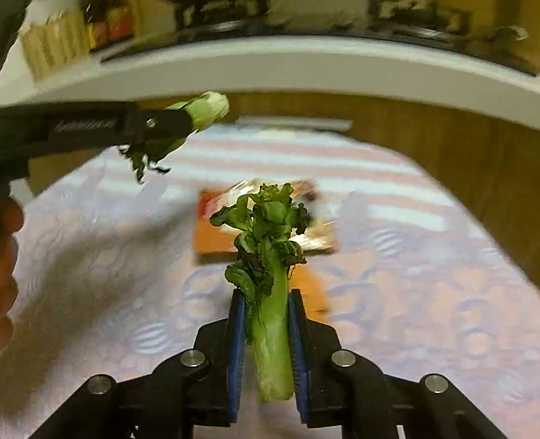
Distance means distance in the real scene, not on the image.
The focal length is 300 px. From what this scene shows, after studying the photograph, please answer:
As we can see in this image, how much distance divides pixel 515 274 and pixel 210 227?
26.2 cm

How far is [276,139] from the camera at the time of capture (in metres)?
0.346

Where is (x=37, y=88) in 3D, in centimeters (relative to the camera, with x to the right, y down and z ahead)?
(-49.0, -28.2, 45.8)

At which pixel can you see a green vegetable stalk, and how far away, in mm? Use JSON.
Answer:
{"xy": [271, 316], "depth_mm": 105}

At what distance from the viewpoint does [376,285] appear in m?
0.199

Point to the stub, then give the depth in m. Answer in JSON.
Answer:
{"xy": [204, 106], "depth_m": 0.193}

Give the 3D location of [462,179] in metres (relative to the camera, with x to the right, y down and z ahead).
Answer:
(0.269, -0.057, 0.361)

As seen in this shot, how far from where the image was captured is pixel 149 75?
0.348 meters

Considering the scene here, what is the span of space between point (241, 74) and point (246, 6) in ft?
1.161

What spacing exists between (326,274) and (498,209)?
35.6 cm

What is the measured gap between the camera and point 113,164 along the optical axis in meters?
0.344

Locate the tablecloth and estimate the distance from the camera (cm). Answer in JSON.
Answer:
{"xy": [96, 252], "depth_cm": 24.4}

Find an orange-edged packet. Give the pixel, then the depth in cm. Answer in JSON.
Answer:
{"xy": [214, 237], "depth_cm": 22.8}

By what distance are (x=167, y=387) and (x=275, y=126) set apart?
1.132 feet

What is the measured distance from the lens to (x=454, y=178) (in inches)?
14.36

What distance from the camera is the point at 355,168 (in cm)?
29.3

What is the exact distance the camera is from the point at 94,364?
17.0 cm

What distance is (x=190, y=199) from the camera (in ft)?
0.933

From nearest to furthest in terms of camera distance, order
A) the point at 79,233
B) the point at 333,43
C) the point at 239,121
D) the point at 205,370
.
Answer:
the point at 205,370
the point at 79,233
the point at 333,43
the point at 239,121

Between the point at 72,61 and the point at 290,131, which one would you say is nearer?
the point at 290,131

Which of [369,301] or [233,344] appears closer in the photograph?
[233,344]
